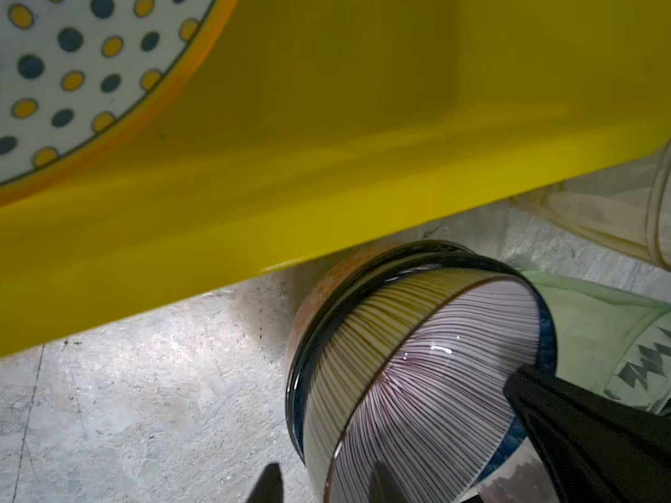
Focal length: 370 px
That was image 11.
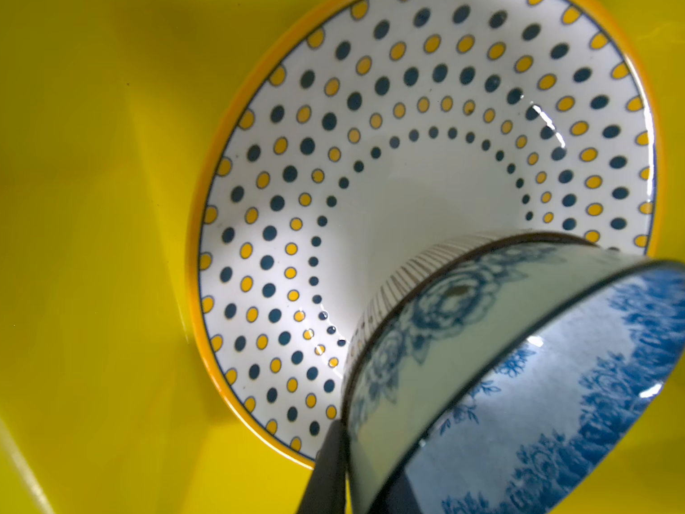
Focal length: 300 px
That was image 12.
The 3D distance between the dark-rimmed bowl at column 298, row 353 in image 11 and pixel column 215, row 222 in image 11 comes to 0.08 m.
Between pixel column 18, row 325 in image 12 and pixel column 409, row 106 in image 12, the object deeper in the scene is pixel column 409, row 106 in image 12.
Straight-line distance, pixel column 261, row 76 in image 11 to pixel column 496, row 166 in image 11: 0.10 m.
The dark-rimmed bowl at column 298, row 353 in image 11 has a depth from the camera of 0.14 m.
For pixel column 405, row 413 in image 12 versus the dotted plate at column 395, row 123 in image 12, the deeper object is the dotted plate at column 395, row 123 in image 12.
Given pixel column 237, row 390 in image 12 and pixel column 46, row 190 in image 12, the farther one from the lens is pixel column 237, row 390 in image 12.
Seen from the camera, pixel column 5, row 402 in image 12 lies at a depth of 0.08 m.
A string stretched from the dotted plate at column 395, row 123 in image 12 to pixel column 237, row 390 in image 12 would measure 0.12 m.
